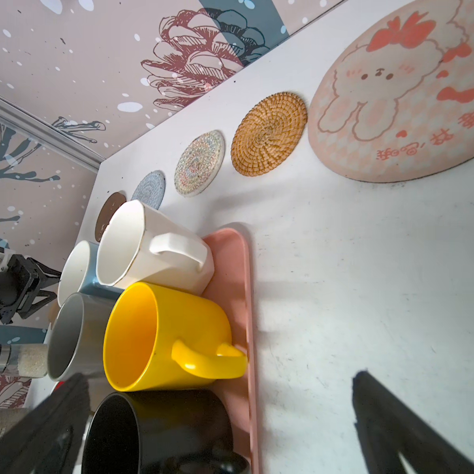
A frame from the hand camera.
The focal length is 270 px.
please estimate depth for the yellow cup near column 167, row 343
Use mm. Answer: 200 millimetres
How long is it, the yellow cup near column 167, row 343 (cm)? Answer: 11.6 centimetres
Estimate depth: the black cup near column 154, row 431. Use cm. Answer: 18.6 centimetres
